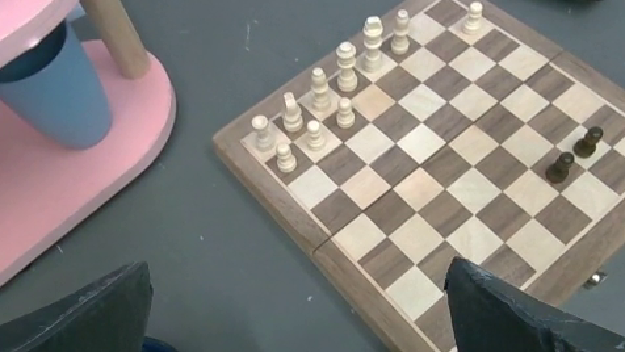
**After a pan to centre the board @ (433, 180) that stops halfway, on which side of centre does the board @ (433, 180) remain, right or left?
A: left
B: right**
B

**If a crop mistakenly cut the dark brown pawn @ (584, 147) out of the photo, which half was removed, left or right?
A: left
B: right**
B

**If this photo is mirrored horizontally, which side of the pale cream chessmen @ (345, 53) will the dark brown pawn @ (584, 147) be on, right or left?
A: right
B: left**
B

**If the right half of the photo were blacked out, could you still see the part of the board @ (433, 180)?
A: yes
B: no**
B

